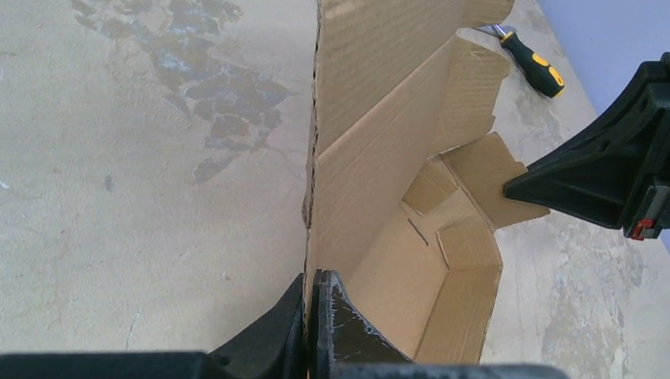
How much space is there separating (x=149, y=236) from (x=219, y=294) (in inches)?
2.23

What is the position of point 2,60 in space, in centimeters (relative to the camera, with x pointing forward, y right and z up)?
(26.2, -20.8, 8.0)

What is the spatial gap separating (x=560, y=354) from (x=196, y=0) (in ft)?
1.487

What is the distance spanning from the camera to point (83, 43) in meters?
0.290

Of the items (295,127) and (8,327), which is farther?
(295,127)

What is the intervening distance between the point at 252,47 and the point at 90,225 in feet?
0.640

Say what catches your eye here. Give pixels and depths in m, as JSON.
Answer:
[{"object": "yellow-and-black screwdriver", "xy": [526, 60], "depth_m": 0.528}]

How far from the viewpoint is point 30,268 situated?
8.86 inches

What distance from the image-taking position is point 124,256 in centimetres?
24.8

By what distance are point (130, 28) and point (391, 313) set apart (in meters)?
0.282

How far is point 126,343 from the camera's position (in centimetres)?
23.0

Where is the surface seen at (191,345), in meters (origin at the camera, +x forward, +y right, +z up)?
(0.245, -0.086, -0.094)

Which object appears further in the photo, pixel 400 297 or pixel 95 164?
pixel 400 297

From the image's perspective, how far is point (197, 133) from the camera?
0.302 metres

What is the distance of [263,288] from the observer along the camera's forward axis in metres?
0.278

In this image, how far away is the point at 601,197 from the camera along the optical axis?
0.908 ft

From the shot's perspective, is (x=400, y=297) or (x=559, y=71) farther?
(x=559, y=71)

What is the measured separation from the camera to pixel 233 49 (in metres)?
0.347
